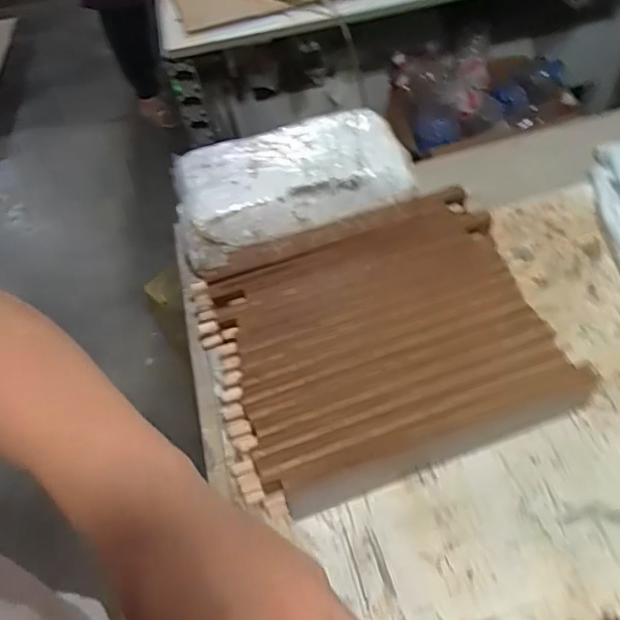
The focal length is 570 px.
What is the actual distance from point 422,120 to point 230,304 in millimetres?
1128

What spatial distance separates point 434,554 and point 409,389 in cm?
11.6

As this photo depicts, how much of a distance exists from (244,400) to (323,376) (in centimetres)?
6.7

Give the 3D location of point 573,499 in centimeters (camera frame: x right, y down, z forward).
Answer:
(19.7, 13.9, 44.9)

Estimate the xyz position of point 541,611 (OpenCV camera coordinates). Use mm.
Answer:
(156, 198, 411)

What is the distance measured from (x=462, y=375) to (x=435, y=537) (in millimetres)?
120

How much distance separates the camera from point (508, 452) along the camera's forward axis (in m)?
0.47

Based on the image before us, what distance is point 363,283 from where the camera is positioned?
53.2 centimetres

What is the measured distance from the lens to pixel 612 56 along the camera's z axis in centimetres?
154.9

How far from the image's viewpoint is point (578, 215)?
0.62 m

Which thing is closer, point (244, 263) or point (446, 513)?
point (446, 513)

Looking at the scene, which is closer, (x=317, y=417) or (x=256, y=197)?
(x=317, y=417)

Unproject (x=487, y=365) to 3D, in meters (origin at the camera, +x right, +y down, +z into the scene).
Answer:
(0.144, 0.042, 0.469)

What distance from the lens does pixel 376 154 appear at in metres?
0.56

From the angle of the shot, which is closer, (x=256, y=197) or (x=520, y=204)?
(x=256, y=197)

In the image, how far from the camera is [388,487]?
0.47 meters

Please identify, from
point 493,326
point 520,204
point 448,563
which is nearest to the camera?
point 448,563

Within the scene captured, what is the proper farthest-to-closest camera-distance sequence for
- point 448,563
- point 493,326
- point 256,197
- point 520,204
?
point 520,204
point 256,197
point 493,326
point 448,563

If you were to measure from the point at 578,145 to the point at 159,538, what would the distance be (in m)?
0.66

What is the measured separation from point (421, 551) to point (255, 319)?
0.743 feet

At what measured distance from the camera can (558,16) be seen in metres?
1.47

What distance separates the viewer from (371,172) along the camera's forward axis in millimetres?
559

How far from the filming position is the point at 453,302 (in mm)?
504
